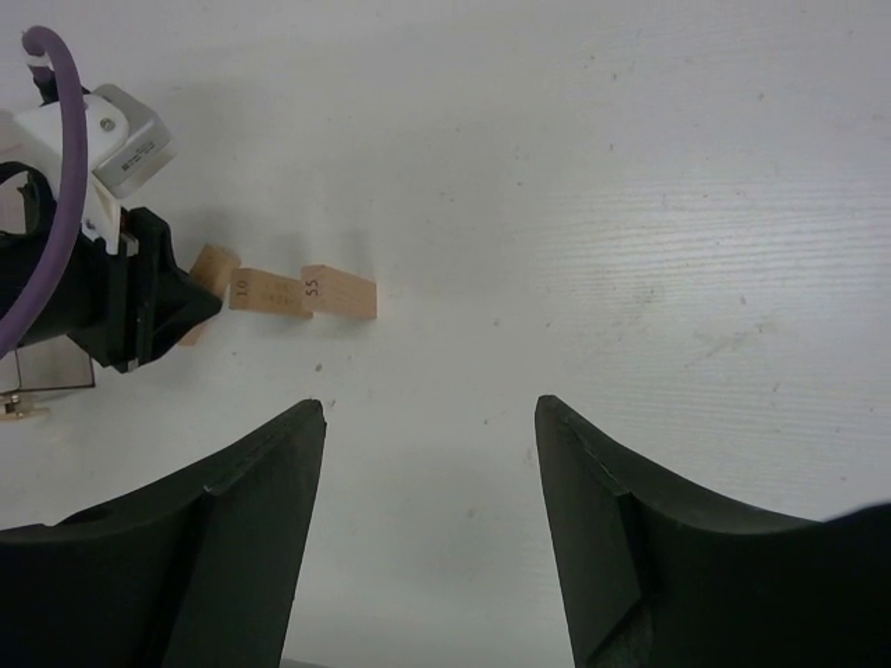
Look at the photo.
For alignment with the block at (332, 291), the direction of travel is left.
